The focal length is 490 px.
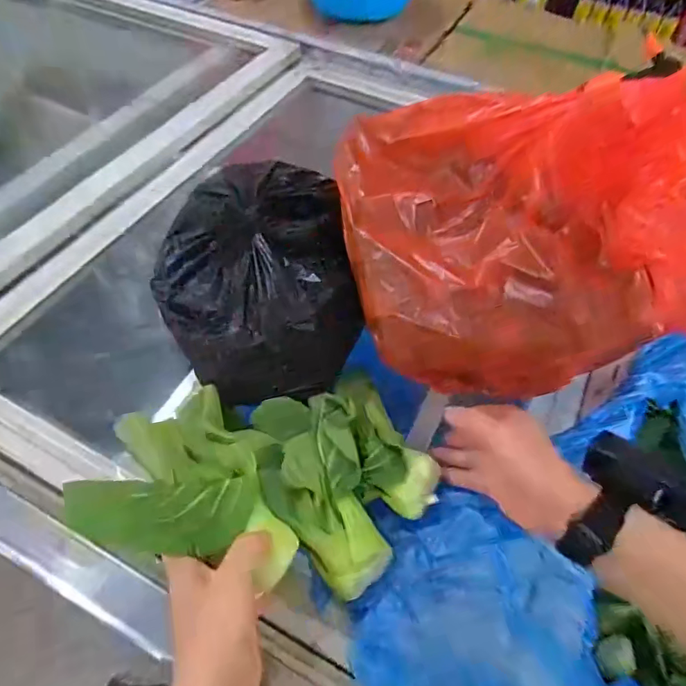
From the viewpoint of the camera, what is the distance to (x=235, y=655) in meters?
0.295

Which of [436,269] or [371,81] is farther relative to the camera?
[371,81]

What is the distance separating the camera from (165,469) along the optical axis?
0.352 m

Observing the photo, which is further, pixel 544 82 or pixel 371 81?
pixel 544 82

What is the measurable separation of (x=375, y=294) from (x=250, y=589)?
0.808ft

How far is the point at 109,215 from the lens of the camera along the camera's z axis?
0.641m

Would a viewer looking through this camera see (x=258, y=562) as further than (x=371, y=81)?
No

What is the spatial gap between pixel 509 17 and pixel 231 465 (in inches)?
95.56

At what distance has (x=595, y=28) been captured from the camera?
1.991 metres

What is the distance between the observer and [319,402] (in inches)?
16.59

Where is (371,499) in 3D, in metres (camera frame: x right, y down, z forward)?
(0.023, 0.127, 0.398)

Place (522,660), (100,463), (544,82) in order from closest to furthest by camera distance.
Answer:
(522,660) → (100,463) → (544,82)

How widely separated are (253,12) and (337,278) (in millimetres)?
1239

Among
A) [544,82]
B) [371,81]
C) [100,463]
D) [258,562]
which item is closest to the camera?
[258,562]

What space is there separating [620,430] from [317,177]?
1.330 ft

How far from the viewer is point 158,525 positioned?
33.0 centimetres

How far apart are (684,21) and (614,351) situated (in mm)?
2033

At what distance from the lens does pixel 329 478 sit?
0.395m

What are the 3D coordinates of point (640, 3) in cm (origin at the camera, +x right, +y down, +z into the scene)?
(112.8, -128.8, 186.6)

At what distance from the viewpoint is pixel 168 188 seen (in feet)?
2.271

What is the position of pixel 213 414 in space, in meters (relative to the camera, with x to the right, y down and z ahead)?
(-0.110, 0.061, 0.421)

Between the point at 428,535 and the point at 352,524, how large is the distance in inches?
2.61

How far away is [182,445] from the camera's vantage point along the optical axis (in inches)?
14.39
